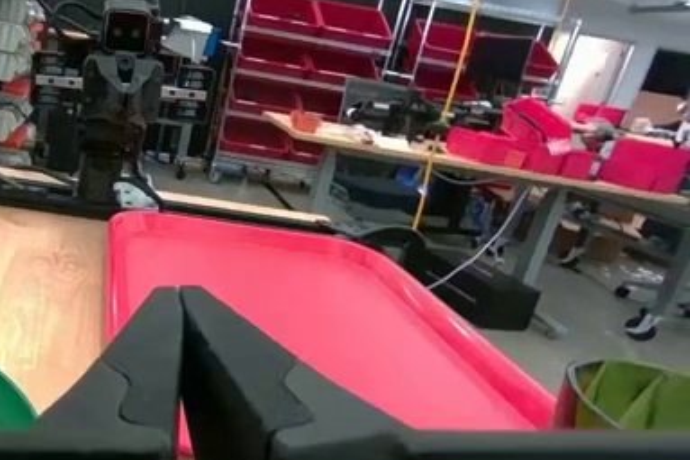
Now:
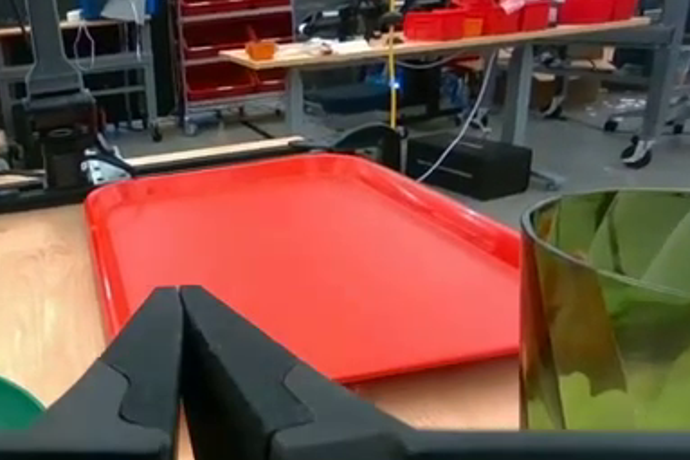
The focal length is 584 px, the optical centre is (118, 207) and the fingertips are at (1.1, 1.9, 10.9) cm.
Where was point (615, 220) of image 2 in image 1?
[658, 400]
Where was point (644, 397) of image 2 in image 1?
out of view
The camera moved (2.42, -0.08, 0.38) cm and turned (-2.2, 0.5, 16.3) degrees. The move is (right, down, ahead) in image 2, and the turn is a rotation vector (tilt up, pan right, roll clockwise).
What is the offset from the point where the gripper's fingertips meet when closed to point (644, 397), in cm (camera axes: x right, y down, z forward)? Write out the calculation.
In image 1: out of view, so can't triangulate
Depth by eye ≈ 16.6 cm
Right of the camera ≈ 15.1 cm
Down from the camera ≈ 5.5 cm
Offset = (right, down, depth) - fingertips = (15.1, 5.5, 16.6) - (1.1, 1.9, 10.9) = (14.0, 3.6, 5.7) cm
Between the fingers? no
